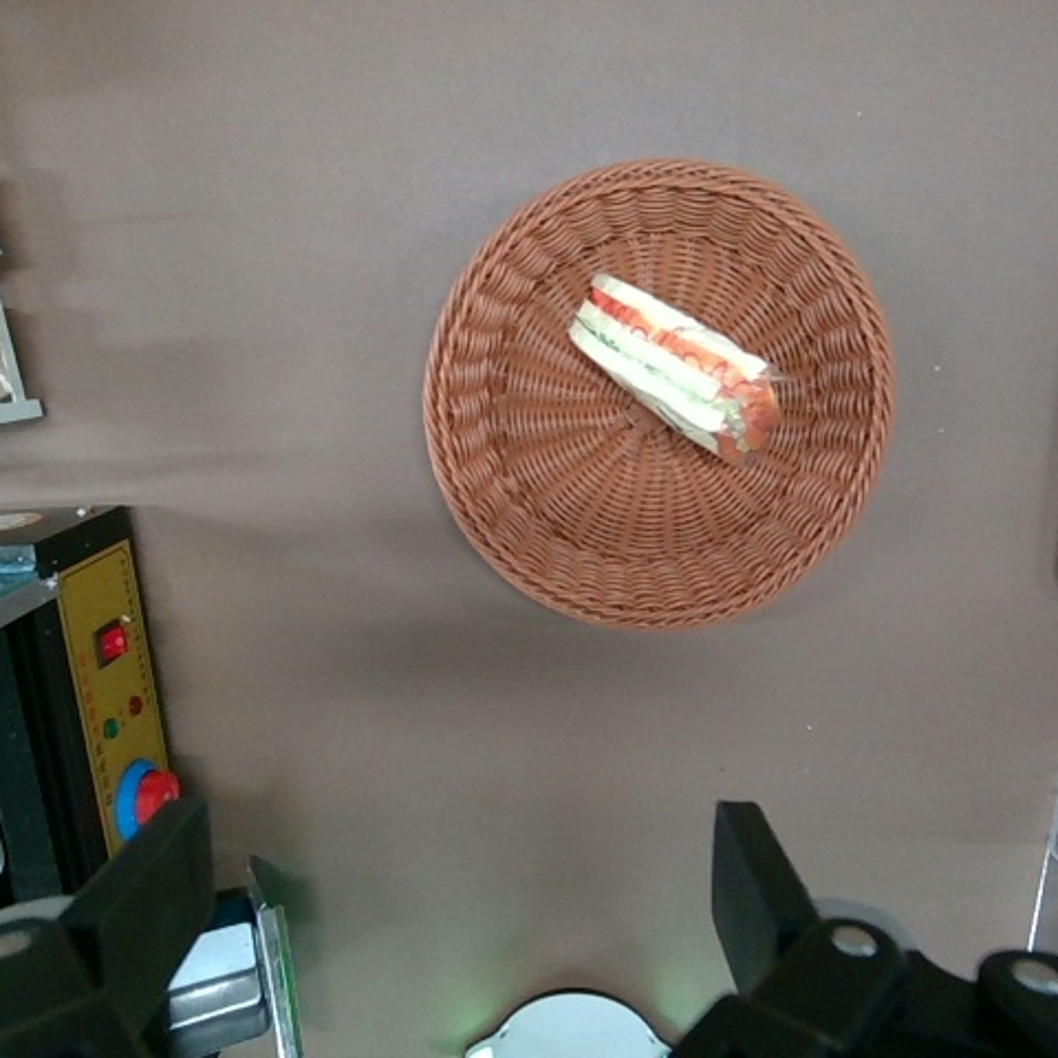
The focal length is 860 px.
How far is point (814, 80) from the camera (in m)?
0.536
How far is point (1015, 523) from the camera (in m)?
0.599
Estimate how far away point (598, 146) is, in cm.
55.1
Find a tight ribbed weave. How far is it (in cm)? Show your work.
Position in the image: (549, 474)
Edges: (424, 393), (891, 393)
Size in pixels = 891 - 424 = 467 px
Actual size ≈ 29.2 cm
Distance = focal length * actual size / size in pixels = 860 * 29.2 / 467 = 53.8 cm
